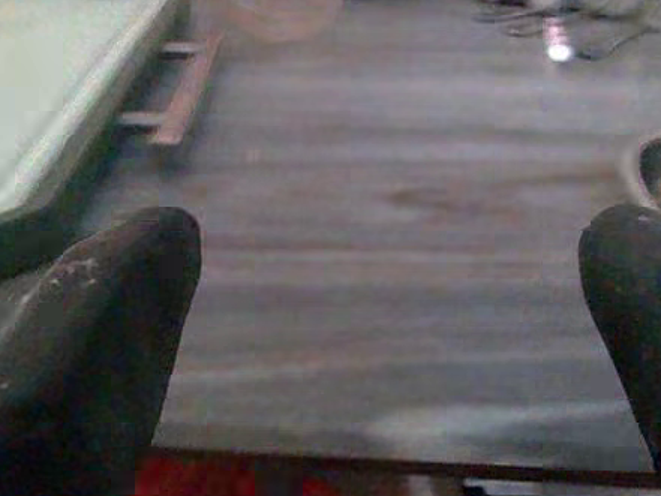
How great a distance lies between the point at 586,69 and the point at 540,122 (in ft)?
0.351

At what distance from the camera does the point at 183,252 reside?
0.312 ft

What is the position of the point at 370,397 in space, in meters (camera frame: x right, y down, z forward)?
(0.012, 0.044, 0.181)

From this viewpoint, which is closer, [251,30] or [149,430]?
[149,430]

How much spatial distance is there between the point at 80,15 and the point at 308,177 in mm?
177

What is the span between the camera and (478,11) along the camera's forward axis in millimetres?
473

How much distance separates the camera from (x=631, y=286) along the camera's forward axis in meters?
0.080

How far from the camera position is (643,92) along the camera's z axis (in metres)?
0.382

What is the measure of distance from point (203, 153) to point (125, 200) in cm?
4.5

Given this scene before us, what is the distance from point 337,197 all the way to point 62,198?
10.5 centimetres

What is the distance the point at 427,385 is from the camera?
0.610 feet

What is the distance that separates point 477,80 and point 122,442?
34.2cm

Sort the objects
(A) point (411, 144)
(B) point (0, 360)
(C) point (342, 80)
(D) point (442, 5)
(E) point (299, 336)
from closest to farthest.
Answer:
(B) point (0, 360) < (E) point (299, 336) < (A) point (411, 144) < (C) point (342, 80) < (D) point (442, 5)

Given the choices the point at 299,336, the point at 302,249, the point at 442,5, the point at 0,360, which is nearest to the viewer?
the point at 0,360

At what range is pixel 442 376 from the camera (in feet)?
0.620

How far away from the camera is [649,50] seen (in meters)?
0.446

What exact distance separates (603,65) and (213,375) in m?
0.360

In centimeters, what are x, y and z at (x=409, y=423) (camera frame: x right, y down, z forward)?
(2.3, 5.0, 17.7)

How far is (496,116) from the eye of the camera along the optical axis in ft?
1.089

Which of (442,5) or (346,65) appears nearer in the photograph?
(346,65)

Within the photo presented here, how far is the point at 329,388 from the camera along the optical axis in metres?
0.182

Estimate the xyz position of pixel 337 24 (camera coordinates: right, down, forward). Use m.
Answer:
(0.005, -0.156, 0.418)

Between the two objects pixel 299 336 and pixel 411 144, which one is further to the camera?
pixel 411 144
